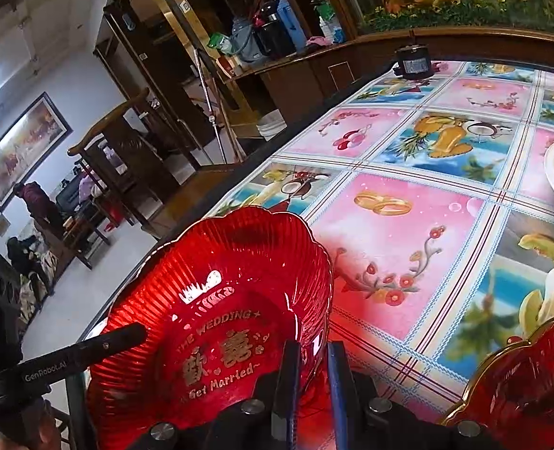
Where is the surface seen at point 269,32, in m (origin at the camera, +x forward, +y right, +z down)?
(1.423, -0.072, -1.115)

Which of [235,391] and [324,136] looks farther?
[324,136]

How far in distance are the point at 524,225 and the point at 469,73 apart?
0.38 metres

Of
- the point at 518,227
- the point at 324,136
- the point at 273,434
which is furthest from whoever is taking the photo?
the point at 324,136

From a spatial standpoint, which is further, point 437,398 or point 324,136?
point 324,136

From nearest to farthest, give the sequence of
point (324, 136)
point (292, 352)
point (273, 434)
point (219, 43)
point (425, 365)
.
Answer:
point (273, 434) < point (292, 352) < point (425, 365) < point (324, 136) < point (219, 43)

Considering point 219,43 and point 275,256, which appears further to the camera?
point 219,43

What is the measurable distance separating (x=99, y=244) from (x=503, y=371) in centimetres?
383.4

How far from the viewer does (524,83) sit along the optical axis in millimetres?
289

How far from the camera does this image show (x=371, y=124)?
349 millimetres

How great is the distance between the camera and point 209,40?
1740 millimetres

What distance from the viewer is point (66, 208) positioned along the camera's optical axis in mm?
3230

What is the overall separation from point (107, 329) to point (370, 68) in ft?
4.85

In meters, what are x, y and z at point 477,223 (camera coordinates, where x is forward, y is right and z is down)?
(0.171, 0.139, -0.007)

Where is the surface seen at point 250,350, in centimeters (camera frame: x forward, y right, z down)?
(18.4, -1.9, 8.3)

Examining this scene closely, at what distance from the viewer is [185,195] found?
1.25 meters

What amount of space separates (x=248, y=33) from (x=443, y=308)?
1.84 meters

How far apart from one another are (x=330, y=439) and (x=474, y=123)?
32.9 centimetres

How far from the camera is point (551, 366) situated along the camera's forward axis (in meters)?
0.08

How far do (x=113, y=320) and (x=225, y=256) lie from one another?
11.8 centimetres

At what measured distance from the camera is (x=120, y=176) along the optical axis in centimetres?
281.2

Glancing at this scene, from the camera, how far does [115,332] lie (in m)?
0.19

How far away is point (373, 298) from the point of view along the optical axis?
171mm
